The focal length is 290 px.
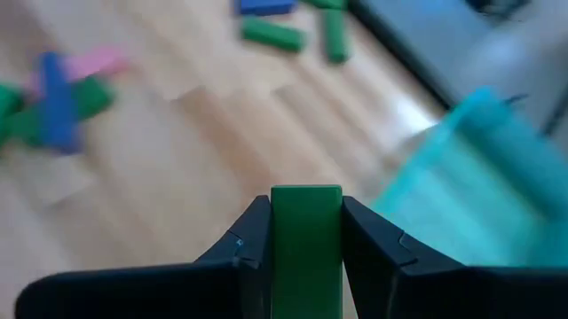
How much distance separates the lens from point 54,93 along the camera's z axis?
0.678ft

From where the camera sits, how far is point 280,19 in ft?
1.171

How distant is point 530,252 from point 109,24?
0.516m

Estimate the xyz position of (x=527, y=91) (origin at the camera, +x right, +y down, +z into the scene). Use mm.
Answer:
(404, -116, 484)

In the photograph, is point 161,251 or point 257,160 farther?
point 257,160

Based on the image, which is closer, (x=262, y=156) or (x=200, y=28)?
(x=262, y=156)

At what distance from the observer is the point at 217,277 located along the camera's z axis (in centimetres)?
3.6

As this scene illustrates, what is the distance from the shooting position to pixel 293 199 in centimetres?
9.5

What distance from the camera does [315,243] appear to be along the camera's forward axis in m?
0.093

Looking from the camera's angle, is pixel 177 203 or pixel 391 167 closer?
pixel 177 203

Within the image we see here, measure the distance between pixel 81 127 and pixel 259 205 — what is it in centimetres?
21.8

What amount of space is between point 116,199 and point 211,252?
7.81 inches

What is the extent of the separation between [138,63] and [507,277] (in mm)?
313

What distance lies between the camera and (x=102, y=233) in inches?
8.38

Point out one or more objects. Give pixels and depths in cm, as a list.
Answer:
- teal tray (469, 185): 34.7 cm
- green block (305, 231): 9.3 cm

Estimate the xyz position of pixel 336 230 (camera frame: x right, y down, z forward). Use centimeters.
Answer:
(1.5, 2.3, 9.4)

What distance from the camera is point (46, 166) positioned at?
0.218m

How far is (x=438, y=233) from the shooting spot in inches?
12.08
